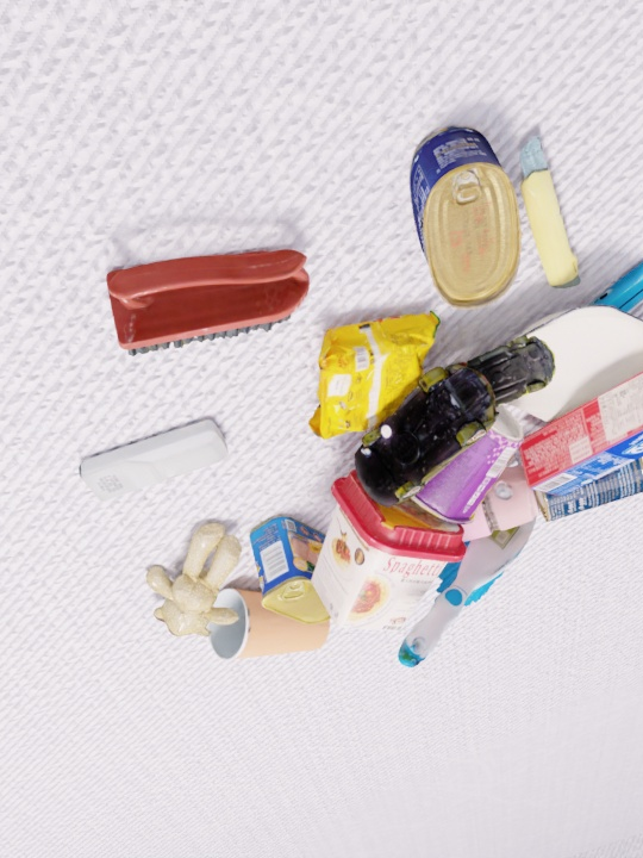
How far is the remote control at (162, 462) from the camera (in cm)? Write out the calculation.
Edge pixels: (84, 482), (224, 435)
Actual size parallel to the image plane ≈ 13.2 cm
Apparent size = √((224 - 84)² + (482 - 435)²) = 148 px
Focal length ≈ 1090 px
Distance = focal length · actual size / apparent size = 1090 · 13.2 / 148 = 97.2 cm
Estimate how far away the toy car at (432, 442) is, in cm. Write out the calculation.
Edge pixels: (360, 485), (484, 377)
Actual size parallel to the image plane ≈ 14.3 cm
Apparent size = √((484 - 360)² + (485 - 377)²) = 164 px
Distance = focal length · actual size / apparent size = 1090 · 14.3 / 164 = 95.0 cm
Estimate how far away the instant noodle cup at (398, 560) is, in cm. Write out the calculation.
Edge pixels: (331, 487), (463, 557)
Actual size parallel to the image plane ≈ 14.0 cm
Apparent size = √((463 - 331)² + (557 - 487)²) = 149 px
Distance = focal length · actual size / apparent size = 1090 · 14.0 / 149 = 102.4 cm
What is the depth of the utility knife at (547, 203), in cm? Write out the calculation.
Edge pixels: (525, 139), (569, 286)
Actual size parallel to the image plane ≈ 12.3 cm
Apparent size = √((569 - 525)² + (286 - 139)²) = 153 px
Distance = focal length · actual size / apparent size = 1090 · 12.3 / 153 = 87.6 cm
